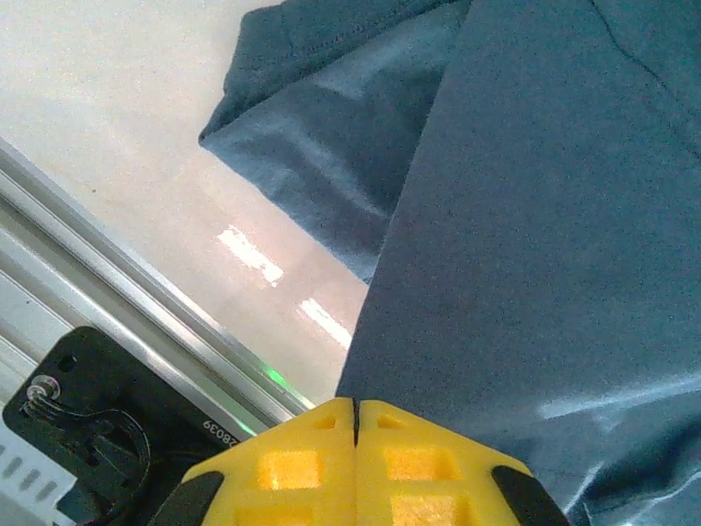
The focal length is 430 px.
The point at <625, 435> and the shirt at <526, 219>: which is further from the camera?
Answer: The point at <625, 435> lies farther out.
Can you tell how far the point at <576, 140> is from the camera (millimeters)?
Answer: Roughly 165 mm.
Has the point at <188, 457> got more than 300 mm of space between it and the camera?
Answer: no
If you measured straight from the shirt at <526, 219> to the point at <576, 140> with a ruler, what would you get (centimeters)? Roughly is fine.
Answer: It comes to 4 cm.
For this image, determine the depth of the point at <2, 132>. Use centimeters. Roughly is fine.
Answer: The camera is 19 cm from the point at <2, 132>.
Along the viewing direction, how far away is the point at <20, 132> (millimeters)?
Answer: It's roughly 185 mm from the lens.
